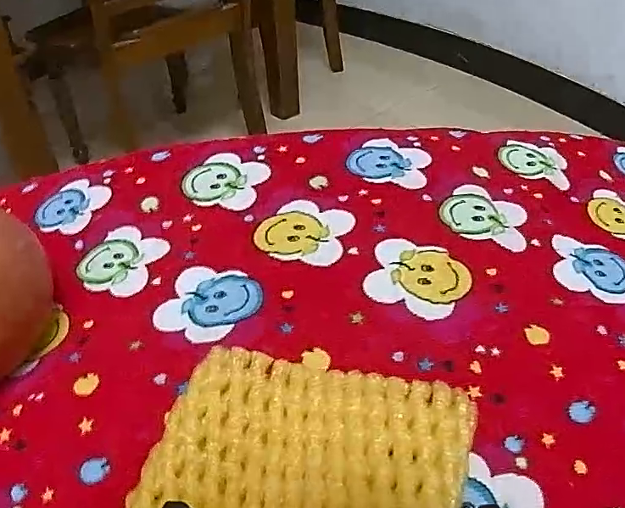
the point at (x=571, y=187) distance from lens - 22 cm.
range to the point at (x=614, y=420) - 13 cm.
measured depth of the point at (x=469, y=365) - 15 cm.
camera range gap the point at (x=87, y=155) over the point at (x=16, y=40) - 30 cm.
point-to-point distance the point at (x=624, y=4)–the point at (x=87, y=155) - 156 cm.
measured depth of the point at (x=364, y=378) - 14 cm.
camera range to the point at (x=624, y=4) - 118 cm.
